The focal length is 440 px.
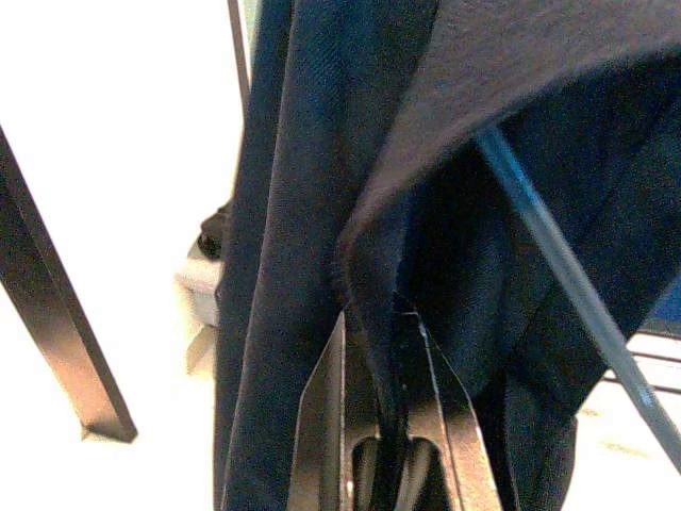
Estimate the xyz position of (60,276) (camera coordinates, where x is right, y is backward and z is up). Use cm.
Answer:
(-51.6, -77.1, -4.3)

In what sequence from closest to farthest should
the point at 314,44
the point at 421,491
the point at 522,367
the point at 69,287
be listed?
1. the point at 421,491
2. the point at 314,44
3. the point at 522,367
4. the point at 69,287

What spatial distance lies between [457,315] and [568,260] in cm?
3.6

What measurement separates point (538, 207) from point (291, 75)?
5.3 cm

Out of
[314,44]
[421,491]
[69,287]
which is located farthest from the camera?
[69,287]

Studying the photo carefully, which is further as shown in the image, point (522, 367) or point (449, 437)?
point (522, 367)

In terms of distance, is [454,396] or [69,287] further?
[69,287]

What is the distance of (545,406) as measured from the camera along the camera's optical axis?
115 mm

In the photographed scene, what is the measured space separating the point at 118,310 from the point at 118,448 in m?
0.334

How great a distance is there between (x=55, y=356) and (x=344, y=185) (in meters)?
1.007

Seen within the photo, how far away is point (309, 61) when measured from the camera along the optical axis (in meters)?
0.082

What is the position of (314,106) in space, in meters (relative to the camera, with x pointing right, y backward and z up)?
(-0.006, -0.084, 0.028)

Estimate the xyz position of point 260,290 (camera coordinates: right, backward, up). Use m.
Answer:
(-0.019, -0.095, -0.008)

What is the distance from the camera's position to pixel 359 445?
61 mm

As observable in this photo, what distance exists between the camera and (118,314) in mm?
880

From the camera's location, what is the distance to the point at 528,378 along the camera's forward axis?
0.380 feet

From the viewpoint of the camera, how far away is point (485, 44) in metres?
0.064

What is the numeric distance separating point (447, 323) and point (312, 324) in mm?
37

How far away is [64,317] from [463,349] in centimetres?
89.5

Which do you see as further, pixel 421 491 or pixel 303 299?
pixel 303 299

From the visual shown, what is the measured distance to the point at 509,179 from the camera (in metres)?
0.074

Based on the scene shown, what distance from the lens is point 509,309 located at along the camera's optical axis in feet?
0.364

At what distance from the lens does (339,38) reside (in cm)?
8.2
